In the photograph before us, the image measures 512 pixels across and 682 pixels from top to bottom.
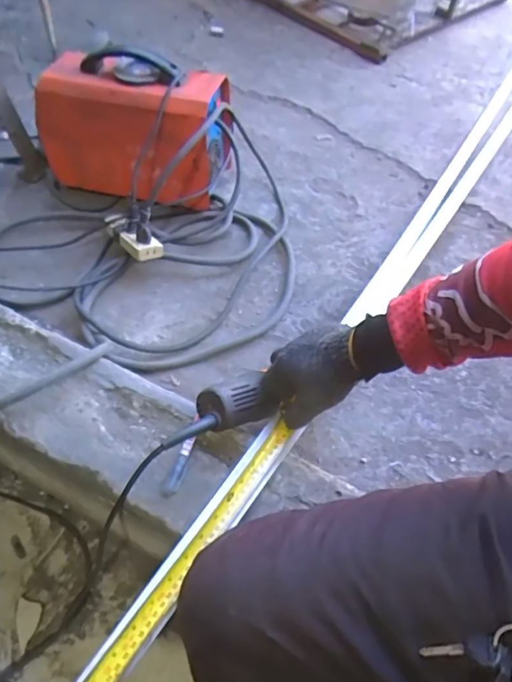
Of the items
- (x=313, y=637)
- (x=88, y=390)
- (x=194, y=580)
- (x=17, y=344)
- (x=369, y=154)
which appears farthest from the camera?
(x=369, y=154)

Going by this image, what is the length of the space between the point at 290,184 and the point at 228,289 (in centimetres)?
30.8

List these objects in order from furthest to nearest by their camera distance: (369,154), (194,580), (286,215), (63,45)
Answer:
(63,45), (369,154), (286,215), (194,580)

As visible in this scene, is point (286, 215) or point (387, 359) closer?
point (387, 359)

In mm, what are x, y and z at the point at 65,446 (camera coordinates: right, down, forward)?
(-222, 123, 584)

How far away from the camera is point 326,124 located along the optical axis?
1.186m

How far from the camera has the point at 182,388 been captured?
746 millimetres

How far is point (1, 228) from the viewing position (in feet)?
2.961

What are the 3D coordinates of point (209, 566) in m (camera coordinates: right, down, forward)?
(-0.039, 0.189, 0.418)

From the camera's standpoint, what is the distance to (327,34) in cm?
144.2

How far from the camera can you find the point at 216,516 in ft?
1.663

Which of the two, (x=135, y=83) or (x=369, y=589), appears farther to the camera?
(x=135, y=83)

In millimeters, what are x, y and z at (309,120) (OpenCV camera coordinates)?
(123, -505, 1197)

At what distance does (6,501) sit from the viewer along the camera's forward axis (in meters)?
0.891

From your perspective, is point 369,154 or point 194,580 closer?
point 194,580

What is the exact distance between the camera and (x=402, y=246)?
0.930 meters

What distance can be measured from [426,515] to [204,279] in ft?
1.898

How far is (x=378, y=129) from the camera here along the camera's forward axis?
1.160 m

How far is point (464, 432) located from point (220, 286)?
448 mm

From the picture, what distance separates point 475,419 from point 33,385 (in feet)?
1.978

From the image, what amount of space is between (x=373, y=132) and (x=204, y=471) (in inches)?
35.44

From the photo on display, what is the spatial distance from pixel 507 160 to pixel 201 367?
83.3 centimetres

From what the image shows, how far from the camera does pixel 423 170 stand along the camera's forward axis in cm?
109.5
